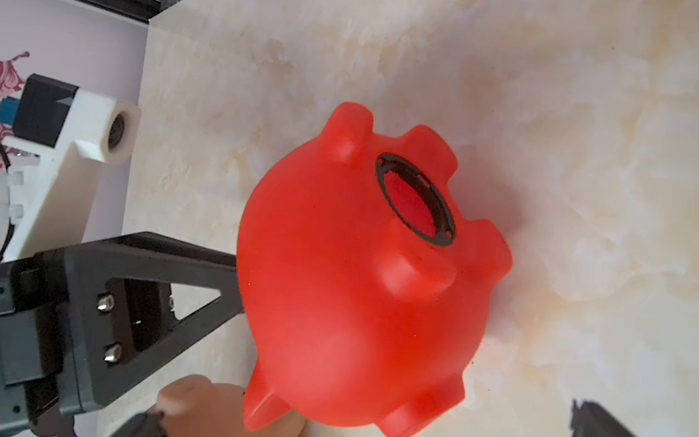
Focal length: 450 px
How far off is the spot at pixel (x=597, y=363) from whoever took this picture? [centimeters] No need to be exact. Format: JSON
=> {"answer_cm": 18}
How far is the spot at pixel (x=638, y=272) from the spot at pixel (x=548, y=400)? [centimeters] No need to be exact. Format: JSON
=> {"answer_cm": 6}
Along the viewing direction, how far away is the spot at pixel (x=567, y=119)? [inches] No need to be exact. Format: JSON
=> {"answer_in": 8}
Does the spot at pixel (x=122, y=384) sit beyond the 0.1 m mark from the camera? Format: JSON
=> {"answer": true}
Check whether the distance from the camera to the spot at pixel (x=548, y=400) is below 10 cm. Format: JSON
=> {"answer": false}
